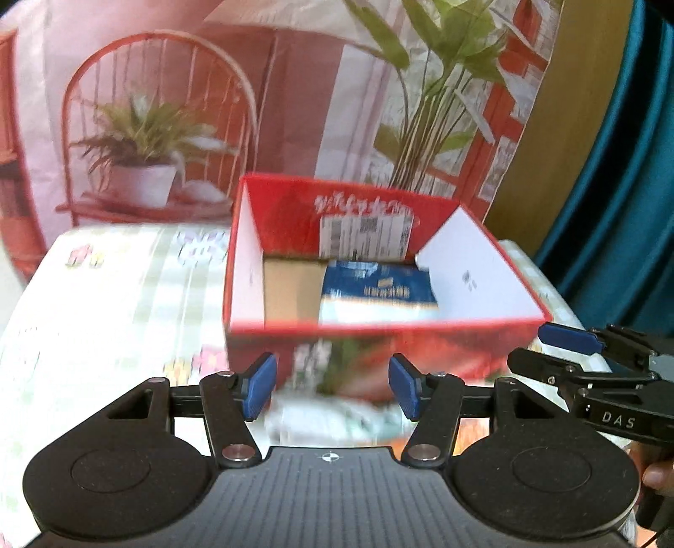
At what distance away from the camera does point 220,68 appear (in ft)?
1.265

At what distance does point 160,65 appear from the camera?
14.05 inches

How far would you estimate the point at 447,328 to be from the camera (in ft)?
0.693

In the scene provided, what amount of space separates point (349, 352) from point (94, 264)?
37.4 cm

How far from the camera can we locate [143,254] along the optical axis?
37.9cm

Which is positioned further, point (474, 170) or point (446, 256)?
point (474, 170)

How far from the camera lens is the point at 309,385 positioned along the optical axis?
0.230 meters

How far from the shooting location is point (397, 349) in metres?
0.217

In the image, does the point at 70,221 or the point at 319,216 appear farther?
the point at 70,221

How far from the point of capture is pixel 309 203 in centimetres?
36.9

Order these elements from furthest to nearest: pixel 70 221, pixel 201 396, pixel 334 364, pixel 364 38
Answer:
pixel 70 221 → pixel 364 38 → pixel 334 364 → pixel 201 396

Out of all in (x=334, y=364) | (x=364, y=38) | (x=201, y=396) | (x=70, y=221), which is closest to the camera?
(x=201, y=396)

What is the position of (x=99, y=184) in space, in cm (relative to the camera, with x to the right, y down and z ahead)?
(-45.7, -18.7, 46.5)

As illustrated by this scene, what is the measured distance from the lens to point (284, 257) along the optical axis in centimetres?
42.0

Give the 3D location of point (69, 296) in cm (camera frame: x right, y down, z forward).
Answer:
(-33.3, 2.1, 29.0)

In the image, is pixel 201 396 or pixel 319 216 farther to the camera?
pixel 319 216

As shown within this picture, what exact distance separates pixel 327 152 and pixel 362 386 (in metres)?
0.406

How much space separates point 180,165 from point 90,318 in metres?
0.318

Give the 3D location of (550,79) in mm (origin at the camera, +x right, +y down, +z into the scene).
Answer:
(434, -402, 415)

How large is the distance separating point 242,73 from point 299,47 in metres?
0.098

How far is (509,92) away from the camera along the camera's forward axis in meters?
0.436

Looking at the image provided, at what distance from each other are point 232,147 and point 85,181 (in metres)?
0.323

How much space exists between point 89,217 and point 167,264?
1.123 feet
